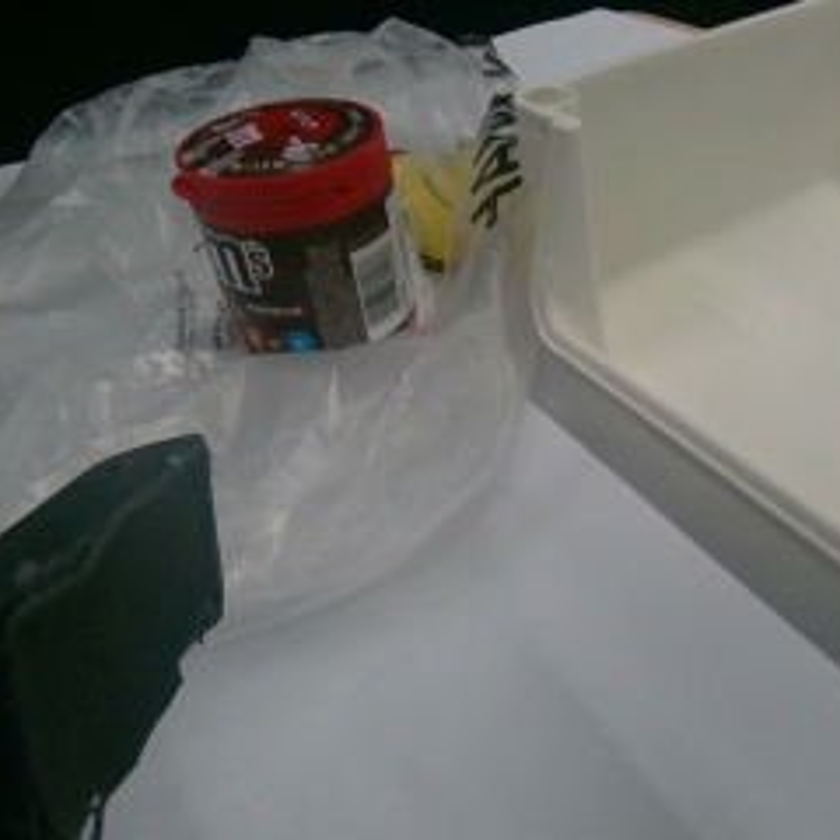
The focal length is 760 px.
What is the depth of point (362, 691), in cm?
17.6
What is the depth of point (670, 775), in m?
0.160
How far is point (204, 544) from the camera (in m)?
0.083
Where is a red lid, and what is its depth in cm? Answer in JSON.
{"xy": [285, 162], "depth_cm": 21.7}
